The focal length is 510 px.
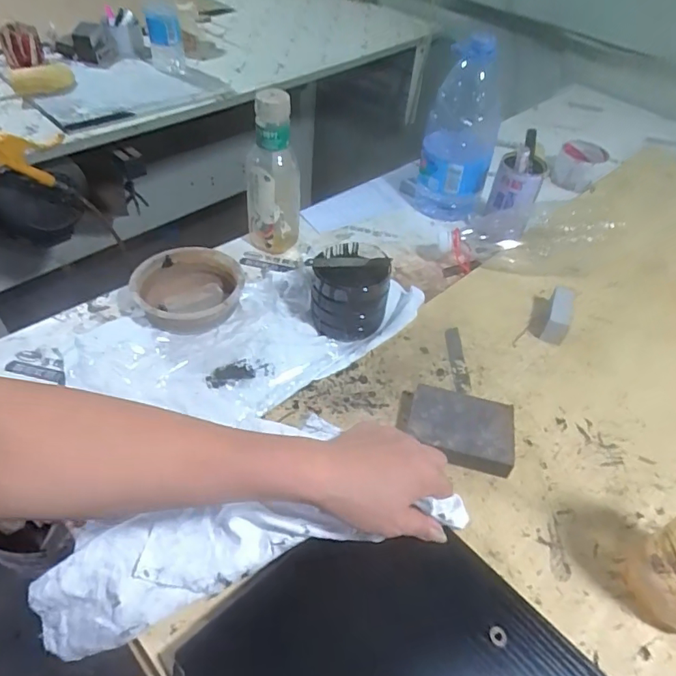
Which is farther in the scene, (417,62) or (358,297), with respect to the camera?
(417,62)

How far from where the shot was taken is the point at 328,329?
619 millimetres

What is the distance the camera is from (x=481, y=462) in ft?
1.571

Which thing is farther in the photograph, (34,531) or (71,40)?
(71,40)

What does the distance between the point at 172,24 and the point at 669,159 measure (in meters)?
1.253

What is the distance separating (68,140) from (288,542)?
0.893m

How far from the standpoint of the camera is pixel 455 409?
0.512 meters

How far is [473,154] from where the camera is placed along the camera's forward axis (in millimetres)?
744

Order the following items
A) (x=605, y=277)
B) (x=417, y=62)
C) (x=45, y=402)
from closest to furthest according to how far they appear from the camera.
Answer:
(x=45, y=402) < (x=605, y=277) < (x=417, y=62)

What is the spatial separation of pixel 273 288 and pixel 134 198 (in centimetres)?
110.8

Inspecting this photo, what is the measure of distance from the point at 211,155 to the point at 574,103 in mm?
1121

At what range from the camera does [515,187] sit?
2.355 ft

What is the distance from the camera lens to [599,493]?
48.9 centimetres

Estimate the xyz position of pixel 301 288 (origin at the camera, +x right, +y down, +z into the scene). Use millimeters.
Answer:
(-47, -65, 667)

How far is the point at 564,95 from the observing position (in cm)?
119.0

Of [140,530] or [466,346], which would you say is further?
[466,346]

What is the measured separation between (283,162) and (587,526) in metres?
0.525

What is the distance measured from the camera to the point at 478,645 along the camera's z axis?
372 millimetres

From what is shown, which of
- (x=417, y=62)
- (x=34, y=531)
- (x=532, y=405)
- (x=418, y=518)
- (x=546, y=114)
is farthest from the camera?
(x=417, y=62)

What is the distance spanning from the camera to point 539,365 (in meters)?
0.603

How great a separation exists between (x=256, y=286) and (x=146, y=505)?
0.393 m

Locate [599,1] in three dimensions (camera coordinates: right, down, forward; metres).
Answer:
(0.635, -0.817, 1.250)

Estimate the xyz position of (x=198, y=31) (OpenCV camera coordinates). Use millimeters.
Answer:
(-388, -854, 1435)
